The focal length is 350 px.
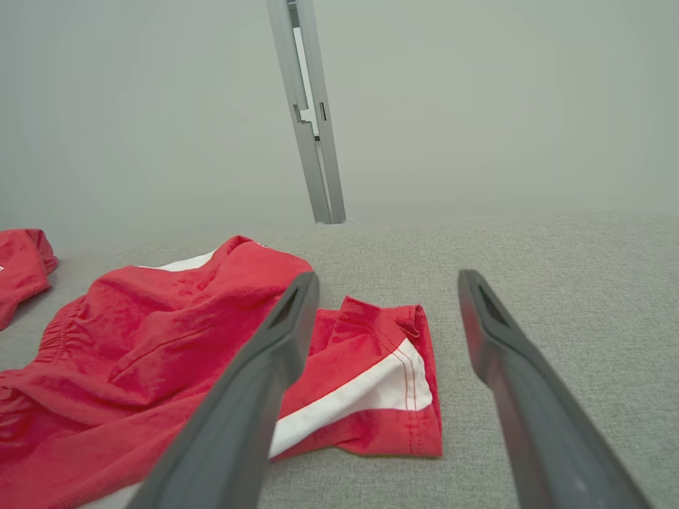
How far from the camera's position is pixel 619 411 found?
0.194 meters

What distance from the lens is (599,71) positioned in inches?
22.67

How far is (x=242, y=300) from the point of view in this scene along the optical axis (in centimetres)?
26.3

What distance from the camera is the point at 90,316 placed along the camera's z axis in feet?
0.947

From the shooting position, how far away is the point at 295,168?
0.780m

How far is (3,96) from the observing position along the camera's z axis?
82.4cm

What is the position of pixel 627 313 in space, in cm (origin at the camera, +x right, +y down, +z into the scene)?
(23.3, 4.8, 25.8)

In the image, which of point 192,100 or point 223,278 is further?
point 192,100

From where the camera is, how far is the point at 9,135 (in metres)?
0.871

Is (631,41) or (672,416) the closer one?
(672,416)

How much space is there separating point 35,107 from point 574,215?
110.2 centimetres

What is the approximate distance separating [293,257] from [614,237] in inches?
13.81

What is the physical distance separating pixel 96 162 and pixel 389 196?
2.266 feet

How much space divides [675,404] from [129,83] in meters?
0.967

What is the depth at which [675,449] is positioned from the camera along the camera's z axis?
0.553 ft

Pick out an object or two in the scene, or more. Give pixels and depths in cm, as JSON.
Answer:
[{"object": "shorts", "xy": [156, 339], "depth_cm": 24.9}]

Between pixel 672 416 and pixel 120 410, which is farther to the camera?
pixel 120 410

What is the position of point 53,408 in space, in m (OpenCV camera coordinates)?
(-0.174, 0.094, 0.224)
